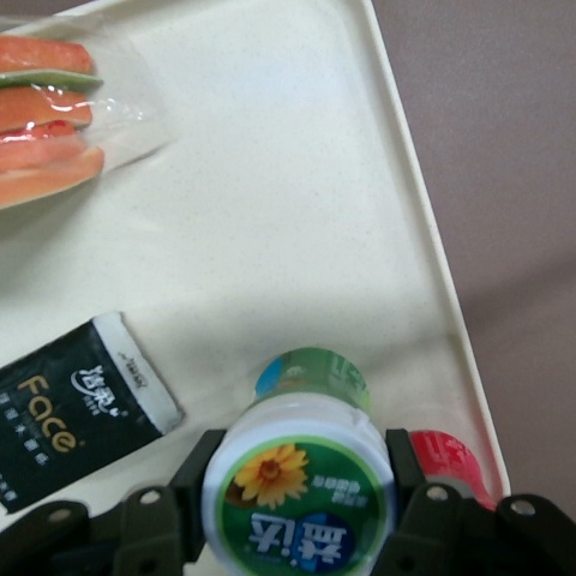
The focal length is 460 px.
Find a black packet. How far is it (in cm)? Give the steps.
Location: (55, 412)
Endpoints: (30, 354), (92, 472)
Span in pixels = sqrt((92 - 30)^2 + (472 - 354)^2) = 133 px
Actual span: about 5.2 cm
Depth = focal length * actual span / span in pixels = 460 * 5.2 / 133 = 18.0 cm
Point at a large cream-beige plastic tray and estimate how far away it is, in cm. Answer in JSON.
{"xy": [311, 216], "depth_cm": 19.5}
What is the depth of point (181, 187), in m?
0.193
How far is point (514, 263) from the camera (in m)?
0.200
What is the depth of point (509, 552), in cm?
9.3
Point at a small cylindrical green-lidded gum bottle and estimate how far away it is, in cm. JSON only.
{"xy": [299, 474], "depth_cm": 12.1}
